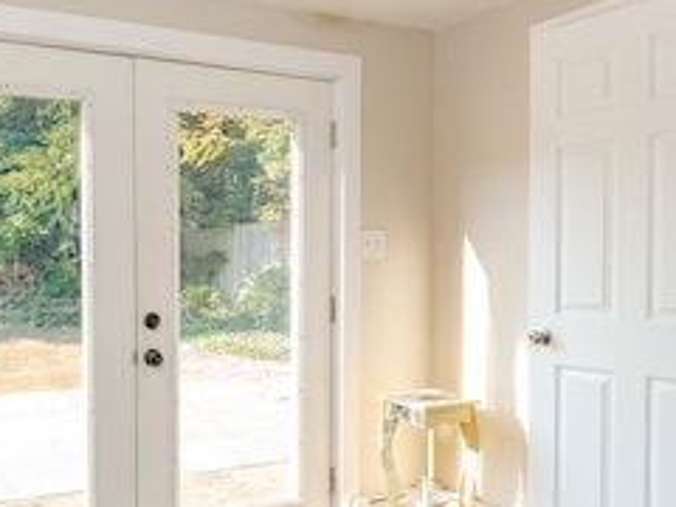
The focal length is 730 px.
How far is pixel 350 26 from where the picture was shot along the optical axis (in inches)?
126

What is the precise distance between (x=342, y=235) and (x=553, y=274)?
2.78 feet

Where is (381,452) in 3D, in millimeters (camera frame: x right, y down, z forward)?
(159, 853, 3143)

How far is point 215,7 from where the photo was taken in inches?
111

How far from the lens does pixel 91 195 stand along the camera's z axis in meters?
2.58

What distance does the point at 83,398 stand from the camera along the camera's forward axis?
2.58 metres

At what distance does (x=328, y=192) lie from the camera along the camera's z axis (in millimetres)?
3178

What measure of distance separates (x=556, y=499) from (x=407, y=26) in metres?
2.06

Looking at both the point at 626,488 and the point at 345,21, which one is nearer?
the point at 626,488

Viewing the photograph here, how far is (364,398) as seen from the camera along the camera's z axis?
3.24 m

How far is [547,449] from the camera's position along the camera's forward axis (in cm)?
292

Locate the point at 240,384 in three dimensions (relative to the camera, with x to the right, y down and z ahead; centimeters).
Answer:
(-42, 55, 298)

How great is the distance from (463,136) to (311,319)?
41.0 inches

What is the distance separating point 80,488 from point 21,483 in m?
0.22

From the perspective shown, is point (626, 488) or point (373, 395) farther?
point (373, 395)

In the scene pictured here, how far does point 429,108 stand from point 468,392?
1293 millimetres

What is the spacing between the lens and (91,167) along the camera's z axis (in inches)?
101

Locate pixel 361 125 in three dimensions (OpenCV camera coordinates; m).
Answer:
(0.07, -0.55, 3.23)

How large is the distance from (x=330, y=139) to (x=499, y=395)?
1.29 metres

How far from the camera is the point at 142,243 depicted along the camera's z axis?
269cm
